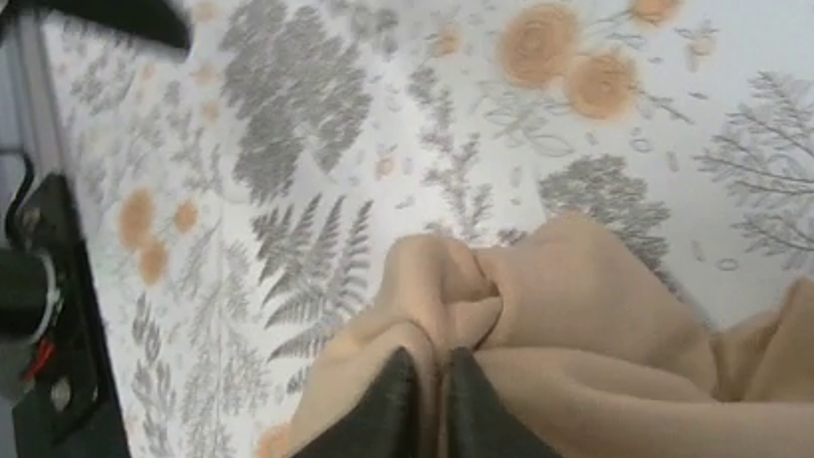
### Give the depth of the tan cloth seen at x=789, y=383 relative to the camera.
The camera is 244 mm from the tan cloth seen at x=789, y=383.

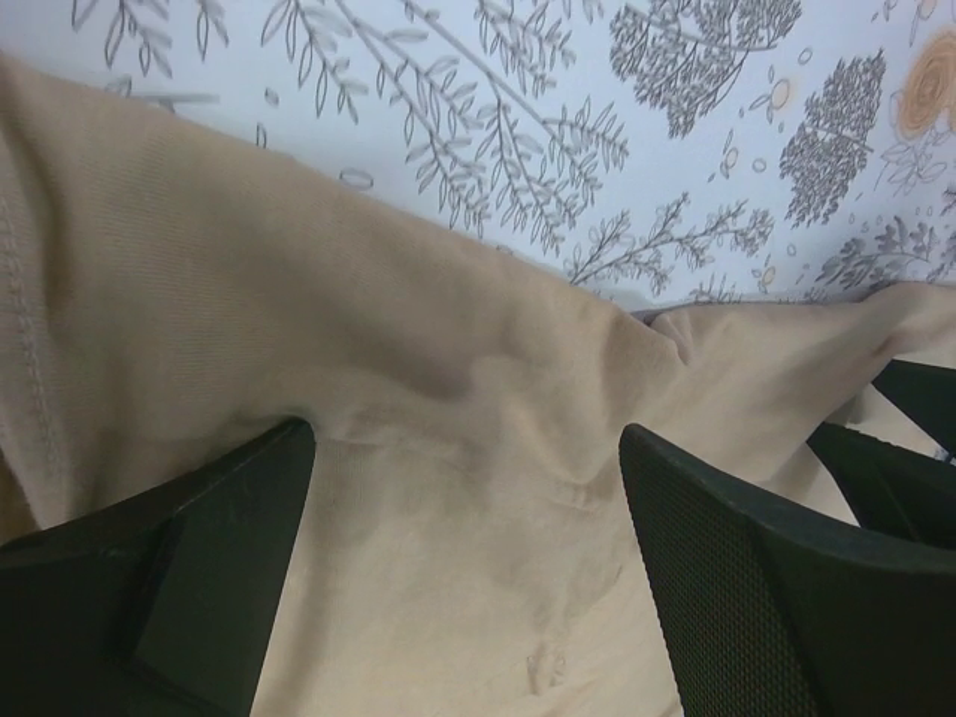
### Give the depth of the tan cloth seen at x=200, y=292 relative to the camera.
The camera is 117 mm from the tan cloth seen at x=200, y=292.

